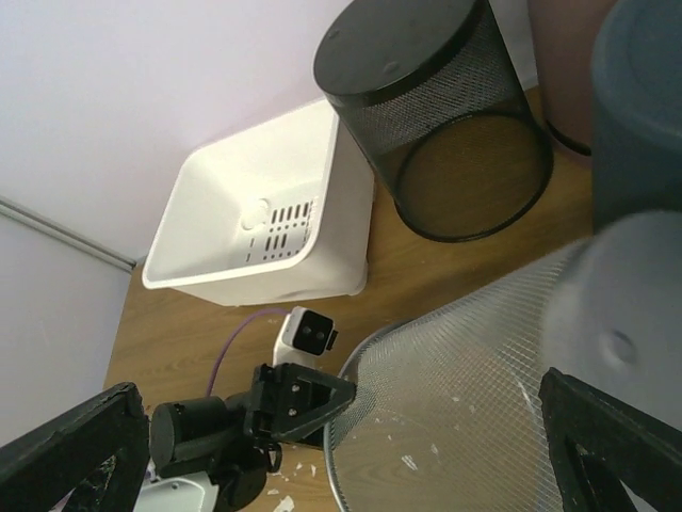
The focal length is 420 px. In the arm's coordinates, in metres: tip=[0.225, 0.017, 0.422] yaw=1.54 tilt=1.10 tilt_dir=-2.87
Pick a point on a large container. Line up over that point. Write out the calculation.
Large container: at (420, 82)
Spot straight below the gripper: (568, 486)
Offset right in the image: about -0.009 m
Offset up in the image: about 0.314 m
Image right, in the arm's axes = (cos(yaw), sin(yaw)) = (cos(1.54), sin(1.54)) = (0.031, 1.000)
Image up, in the arm's axes = (-sin(yaw), cos(yaw)) = (-1.000, 0.031)
Move = offset right * image right + offset up * image up = -0.009 * (0.031, 1.000) + 0.314 * (-1.000, 0.031) = (-0.314, 0.001) m
Goal = tip + move = (0.225, 0.017) + (-0.314, 0.001) = (-0.089, 0.018) m
Distance to move = sqrt((-0.314)^2 + 0.001^2) = 0.314 m
Lined up already (within 0.02 m)? 0.314 >= 0.02, so no
